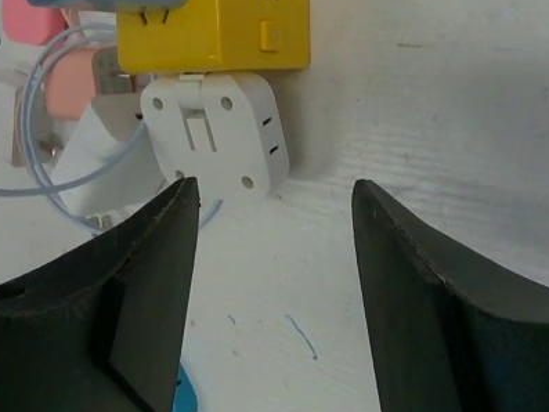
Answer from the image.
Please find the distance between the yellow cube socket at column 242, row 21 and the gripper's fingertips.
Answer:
around 8.0 cm
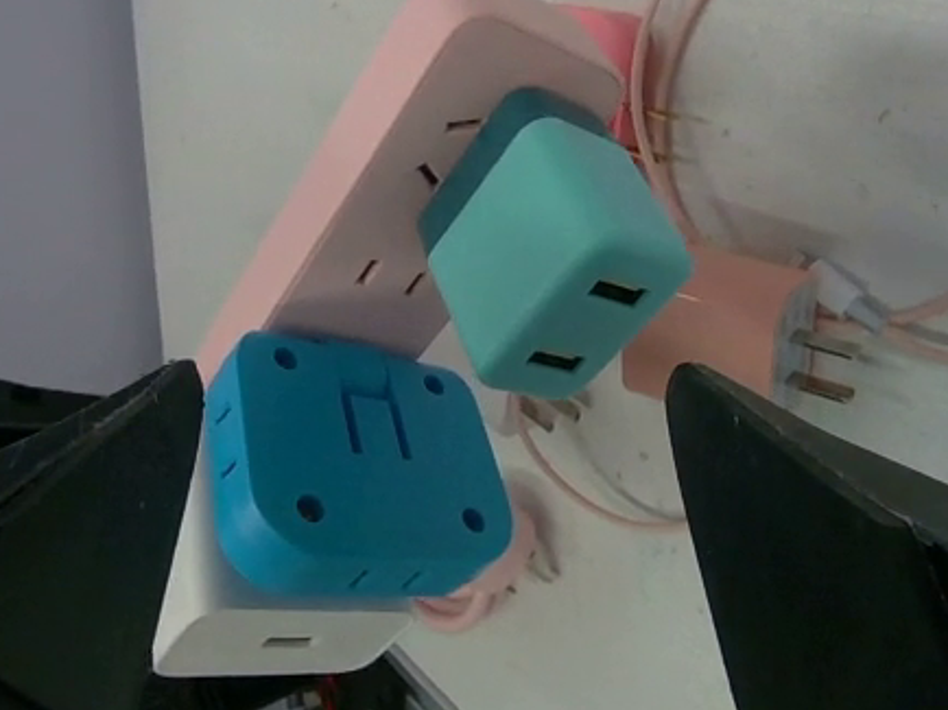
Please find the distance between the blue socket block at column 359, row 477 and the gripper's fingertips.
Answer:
around 3.5 cm
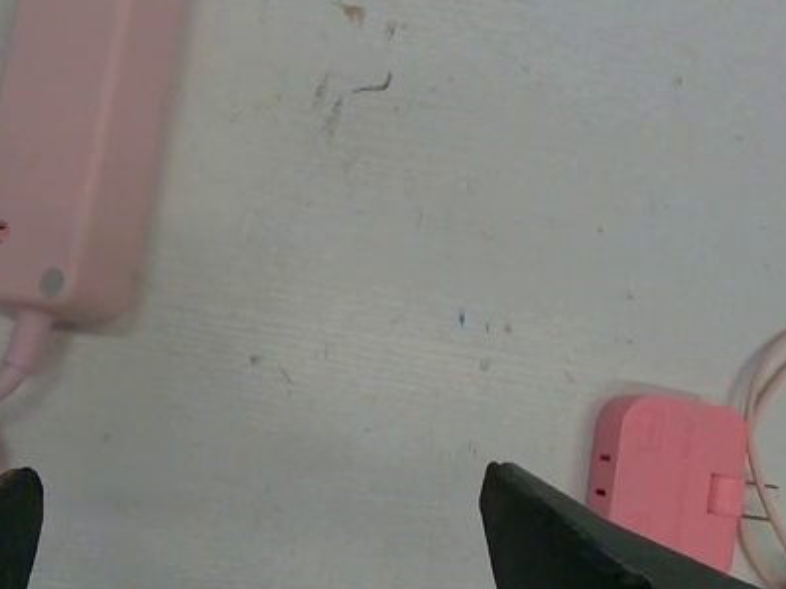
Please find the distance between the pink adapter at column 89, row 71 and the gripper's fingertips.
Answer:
around 14.6 cm
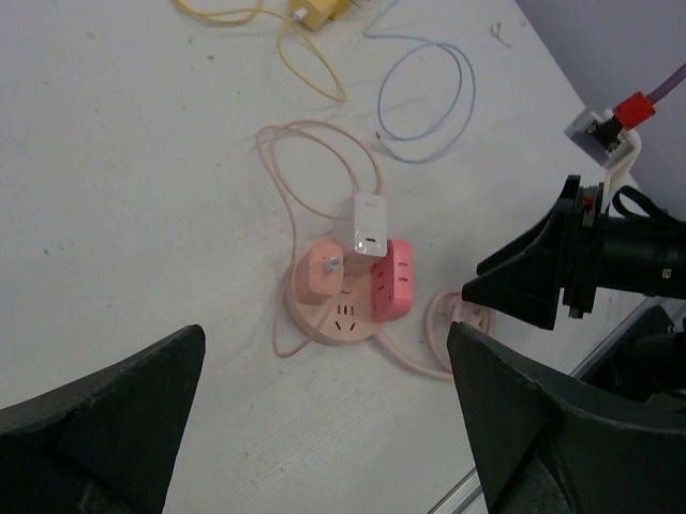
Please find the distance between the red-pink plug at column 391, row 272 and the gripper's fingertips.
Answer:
around 19.4 cm
